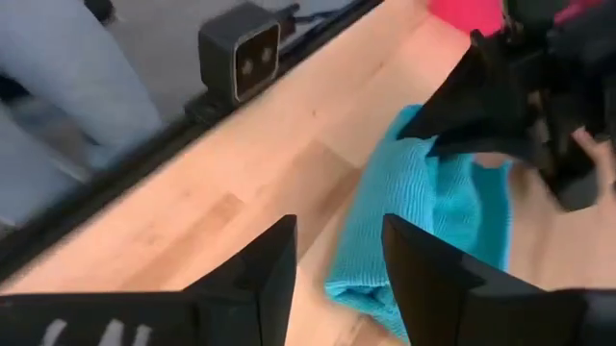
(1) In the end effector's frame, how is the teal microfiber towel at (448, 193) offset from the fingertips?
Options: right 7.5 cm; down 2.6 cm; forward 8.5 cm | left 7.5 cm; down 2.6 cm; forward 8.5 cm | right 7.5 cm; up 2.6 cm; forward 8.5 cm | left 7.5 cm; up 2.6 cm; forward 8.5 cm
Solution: right 7.5 cm; down 2.6 cm; forward 8.5 cm
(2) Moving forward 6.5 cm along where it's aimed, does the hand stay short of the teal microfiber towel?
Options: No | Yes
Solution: Yes
